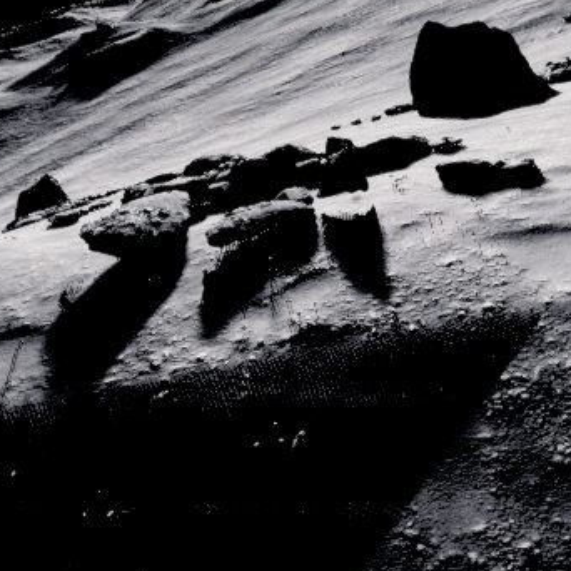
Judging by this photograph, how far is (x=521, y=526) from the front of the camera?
2945mm

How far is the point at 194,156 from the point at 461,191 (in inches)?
1392

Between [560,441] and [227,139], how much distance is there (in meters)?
41.2

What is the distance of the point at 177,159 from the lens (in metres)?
41.3

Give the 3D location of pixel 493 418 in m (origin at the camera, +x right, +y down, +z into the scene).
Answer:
(1.44, 0.92, 3.51)

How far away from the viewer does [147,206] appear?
7371 mm

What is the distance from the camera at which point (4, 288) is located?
25.8ft

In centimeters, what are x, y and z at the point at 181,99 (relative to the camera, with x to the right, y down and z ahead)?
(-1347, -2499, 7507)

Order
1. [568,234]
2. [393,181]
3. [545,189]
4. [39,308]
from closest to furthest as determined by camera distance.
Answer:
[568,234] → [545,189] → [39,308] → [393,181]

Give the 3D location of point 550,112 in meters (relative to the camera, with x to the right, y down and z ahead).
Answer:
(5.02, -3.25, 9.62)

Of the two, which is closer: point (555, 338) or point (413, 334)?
point (555, 338)

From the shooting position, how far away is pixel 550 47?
29.8 meters

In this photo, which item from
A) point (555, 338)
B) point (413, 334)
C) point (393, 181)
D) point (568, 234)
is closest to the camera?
point (555, 338)

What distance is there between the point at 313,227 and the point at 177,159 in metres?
36.7

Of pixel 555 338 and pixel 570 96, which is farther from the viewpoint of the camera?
pixel 570 96

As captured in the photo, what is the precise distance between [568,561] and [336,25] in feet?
263

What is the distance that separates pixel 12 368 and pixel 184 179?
4.36 meters

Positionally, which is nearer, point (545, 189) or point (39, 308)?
point (545, 189)

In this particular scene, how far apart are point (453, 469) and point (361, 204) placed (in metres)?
4.16

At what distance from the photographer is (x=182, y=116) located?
211 feet

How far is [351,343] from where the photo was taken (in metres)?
4.37

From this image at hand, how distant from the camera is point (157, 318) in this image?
5722mm

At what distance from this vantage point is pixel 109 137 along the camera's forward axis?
240ft
